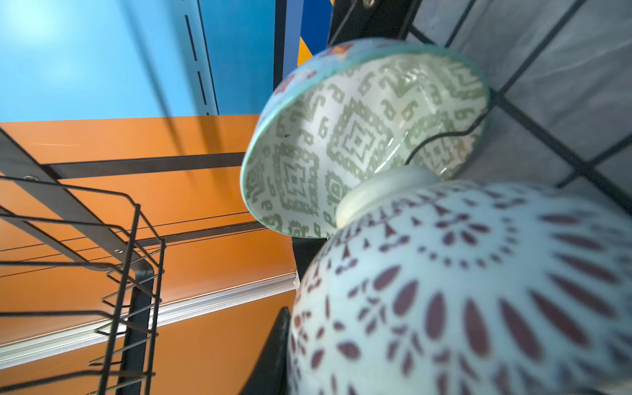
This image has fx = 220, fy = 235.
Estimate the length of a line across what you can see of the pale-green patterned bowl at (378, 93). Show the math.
True size: about 9.6 cm
Edge pixels: (246, 205), (444, 48)
Size in the image = sqrt((444 - 246)^2 + (205 - 48)^2) = 253 px
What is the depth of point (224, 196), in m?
0.37
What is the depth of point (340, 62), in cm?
7.0
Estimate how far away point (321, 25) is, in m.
0.22
